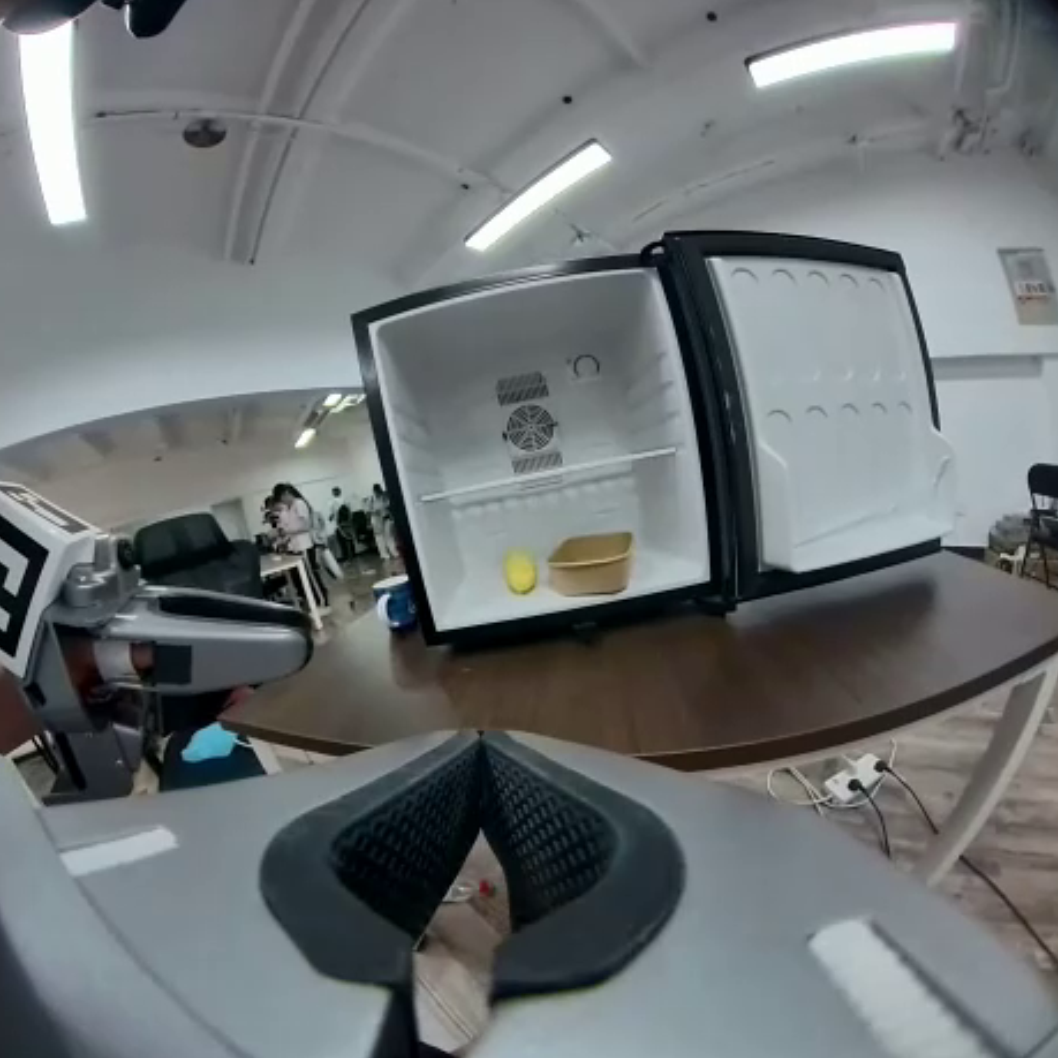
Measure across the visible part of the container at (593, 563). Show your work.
Physical size ≈ 10.6 cm
Edge pixels: (549, 564), (630, 564)
Apparent size = 630 - 549 = 81 px
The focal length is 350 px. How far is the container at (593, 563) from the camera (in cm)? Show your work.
Distance = focal length × physical size / apparent size = 350 × 10.6 / 81 = 45.8 cm
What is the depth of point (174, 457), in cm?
375.6
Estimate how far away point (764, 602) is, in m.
0.41
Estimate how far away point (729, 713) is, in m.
0.25
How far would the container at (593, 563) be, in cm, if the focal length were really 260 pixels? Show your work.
Distance = focal length × physical size / apparent size = 260 × 10.6 / 81 = 34.0 cm
